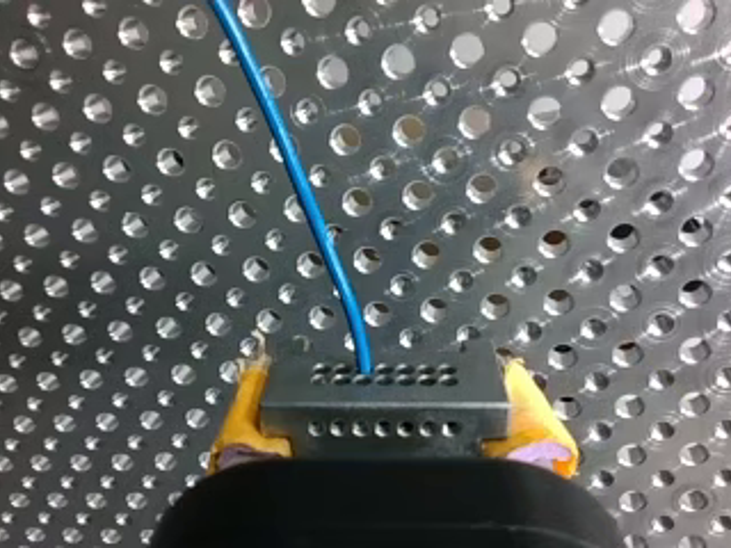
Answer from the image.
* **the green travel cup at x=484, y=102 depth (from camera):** green travel cup not found
* **Distance (the table at x=661, y=229, point x=103, y=281):** 19.2 cm
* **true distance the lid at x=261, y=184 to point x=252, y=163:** not in view
